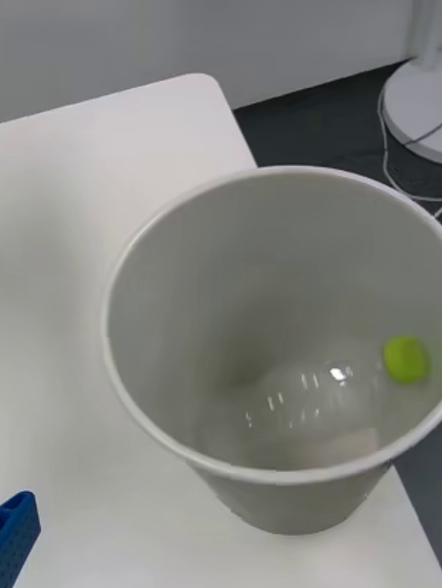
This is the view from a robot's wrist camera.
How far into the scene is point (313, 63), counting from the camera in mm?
approximately 1995 mm

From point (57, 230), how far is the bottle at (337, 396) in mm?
approximately 405 mm

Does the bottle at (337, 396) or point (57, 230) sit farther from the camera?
point (57, 230)

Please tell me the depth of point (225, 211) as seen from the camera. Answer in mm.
approximately 382 mm

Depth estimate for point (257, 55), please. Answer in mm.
approximately 1906 mm

